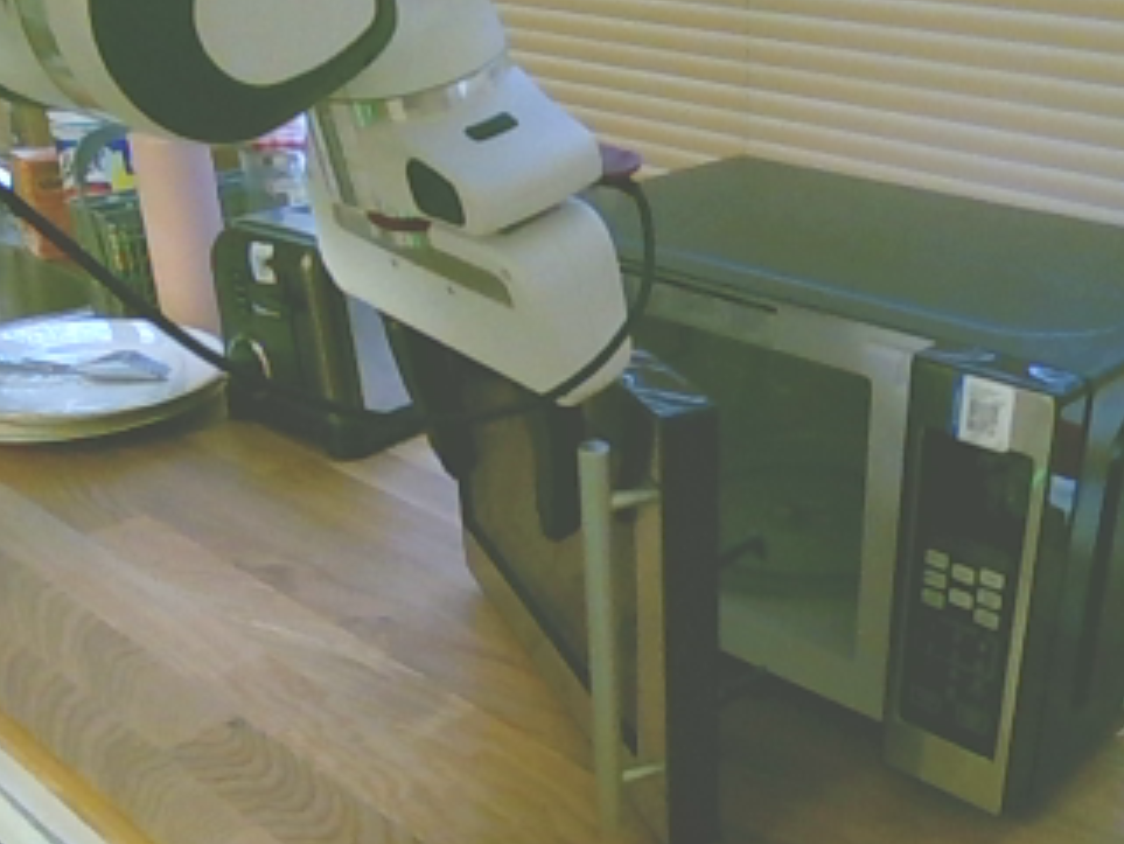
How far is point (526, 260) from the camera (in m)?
0.54
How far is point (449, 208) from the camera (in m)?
0.53
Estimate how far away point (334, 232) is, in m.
0.66
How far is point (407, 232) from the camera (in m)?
0.58
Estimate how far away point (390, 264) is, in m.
0.63
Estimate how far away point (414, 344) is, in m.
0.67
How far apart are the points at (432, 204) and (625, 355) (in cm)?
9.7
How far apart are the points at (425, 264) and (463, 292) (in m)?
0.03
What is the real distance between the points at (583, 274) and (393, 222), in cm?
9.2
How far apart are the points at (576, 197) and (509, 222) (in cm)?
3.3
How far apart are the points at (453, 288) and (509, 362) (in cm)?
4.1
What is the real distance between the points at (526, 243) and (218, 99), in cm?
12.4
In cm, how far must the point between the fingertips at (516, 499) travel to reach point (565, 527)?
4.8
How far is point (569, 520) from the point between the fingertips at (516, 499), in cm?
4.9
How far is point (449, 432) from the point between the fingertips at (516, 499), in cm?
4.9
